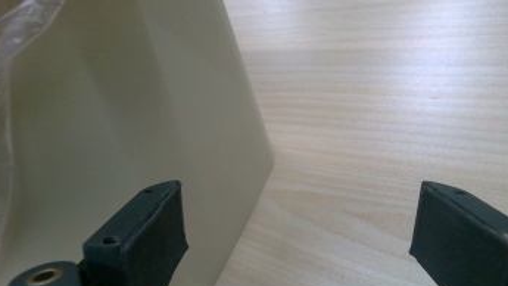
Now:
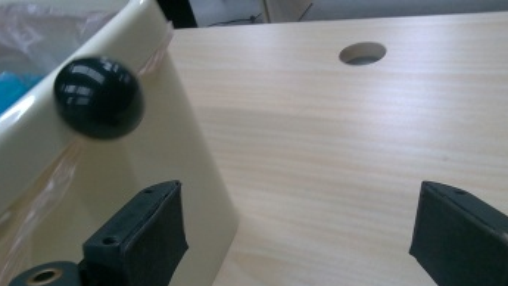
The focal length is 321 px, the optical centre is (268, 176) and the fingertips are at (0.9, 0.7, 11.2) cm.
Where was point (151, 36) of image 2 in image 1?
out of view
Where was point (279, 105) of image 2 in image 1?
[313, 41]
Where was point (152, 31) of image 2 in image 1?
out of view
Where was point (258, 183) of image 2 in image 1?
[295, 118]
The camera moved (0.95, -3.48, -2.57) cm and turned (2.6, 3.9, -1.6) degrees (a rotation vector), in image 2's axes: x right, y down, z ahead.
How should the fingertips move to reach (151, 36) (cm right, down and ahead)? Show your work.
In image 1: out of view, so can't triangulate
Depth by eye ≈ 13.0 cm
Right of the camera = (x - centre x) * depth / focal length = (151 - 268) * 13.0 / 321 = -4.7 cm
Down from the camera = (y - centre y) * depth / focal length = (36 - 176) * 13.0 / 321 = -5.7 cm
From the fingertips = (right, down, depth) - fingertips = (-4.7, -5.7, 13.0) - (0.9, 0.7, 11.2) = (-5.6, -6.4, 1.8) cm
Between the fingers? no
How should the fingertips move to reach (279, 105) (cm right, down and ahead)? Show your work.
In image 1: (313, 41)
Lens distortion: small
Without the rotation = (313, 41) rotated by (-2.6, -3.9, 1.6) degrees = (294, 60)
Disparity in y = 60 - 105 = -45 px
Pixels from centre = 60 - 176 = -116 px
Depth = (focal length * move down - pixels from centre * move ahead) / disparity = (321 * (-3.48) - (-116) * (-2.57)) / (-45) = (-1117.08 - 298.12) / (-45) = -1415.2 / (-45) = 31.4 cm
Right of the camera = (x - centre x) * depth / focal length = (279 - 268) * 31.4 / 321 = 1.1 cm
Down from the camera = (y - centre y) * depth / focal length = (105 - 176) * 31.4 / 321 = -6.9 cm
From the fingertips = (right, down, depth) - fingertips = (1.1, -6.9, 31.4) - (0.9, 0.7, 11.2) = (0.2, -7.6, 20.2) cm
Between the fingers? no
